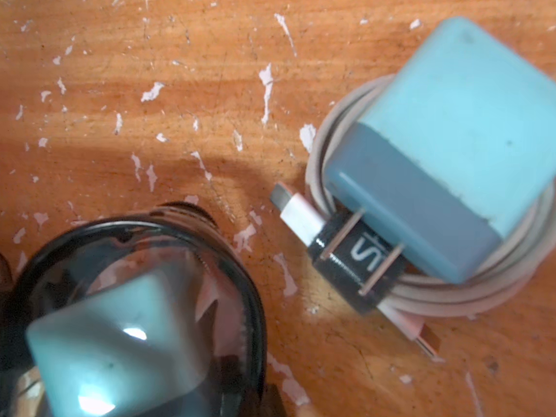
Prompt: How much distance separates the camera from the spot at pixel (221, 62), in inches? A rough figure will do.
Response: roughly 5 in

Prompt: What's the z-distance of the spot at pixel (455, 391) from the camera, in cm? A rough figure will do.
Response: roughly 10 cm

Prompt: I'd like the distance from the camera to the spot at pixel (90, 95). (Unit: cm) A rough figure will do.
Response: roughly 15 cm

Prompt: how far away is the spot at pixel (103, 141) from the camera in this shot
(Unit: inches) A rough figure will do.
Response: roughly 6 in

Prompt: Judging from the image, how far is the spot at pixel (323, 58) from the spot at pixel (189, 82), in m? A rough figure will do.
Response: roughly 0.06 m

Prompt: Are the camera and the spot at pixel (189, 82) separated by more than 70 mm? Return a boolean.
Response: true

